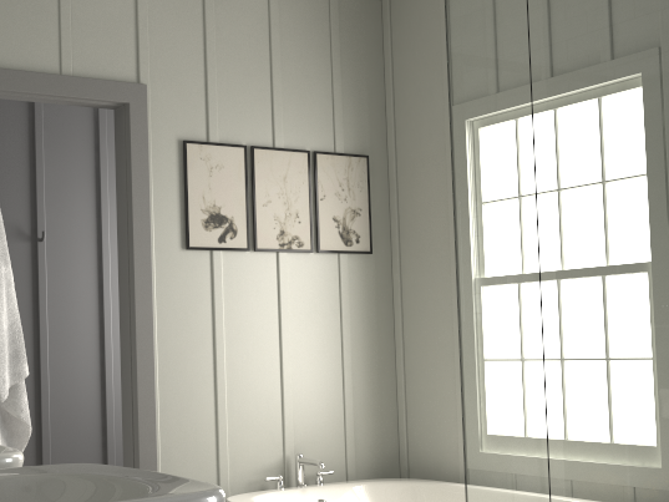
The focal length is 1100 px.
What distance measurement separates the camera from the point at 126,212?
4.44 meters

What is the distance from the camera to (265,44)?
4918 millimetres

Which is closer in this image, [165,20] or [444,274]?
[165,20]

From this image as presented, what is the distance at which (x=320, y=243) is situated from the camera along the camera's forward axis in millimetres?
4983

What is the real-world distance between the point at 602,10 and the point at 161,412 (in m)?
2.46

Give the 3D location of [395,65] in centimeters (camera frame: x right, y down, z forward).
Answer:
(28, -87, 528)

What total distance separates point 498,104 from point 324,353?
2133mm

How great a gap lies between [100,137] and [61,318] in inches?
39.0

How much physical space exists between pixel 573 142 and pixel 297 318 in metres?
2.24

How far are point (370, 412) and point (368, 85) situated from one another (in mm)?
1533

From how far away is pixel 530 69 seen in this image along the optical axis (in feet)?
9.80

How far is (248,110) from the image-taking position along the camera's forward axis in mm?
4829

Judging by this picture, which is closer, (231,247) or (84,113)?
(231,247)

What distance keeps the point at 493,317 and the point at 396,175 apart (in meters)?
2.25

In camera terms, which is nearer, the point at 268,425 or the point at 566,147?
the point at 566,147

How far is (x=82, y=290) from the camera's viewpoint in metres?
5.67

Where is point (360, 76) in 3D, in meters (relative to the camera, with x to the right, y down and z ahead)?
(0.12, -0.82, 5.23)

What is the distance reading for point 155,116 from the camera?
4543mm

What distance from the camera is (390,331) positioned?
17.1 feet

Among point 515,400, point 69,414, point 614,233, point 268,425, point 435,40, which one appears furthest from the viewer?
point 69,414

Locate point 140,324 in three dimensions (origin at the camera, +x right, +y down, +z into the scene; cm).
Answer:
(-78, 30, 439)

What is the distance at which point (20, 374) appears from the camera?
3.15m

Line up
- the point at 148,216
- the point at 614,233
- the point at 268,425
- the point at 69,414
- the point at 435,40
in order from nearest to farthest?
1. the point at 614,233
2. the point at 148,216
3. the point at 268,425
4. the point at 435,40
5. the point at 69,414
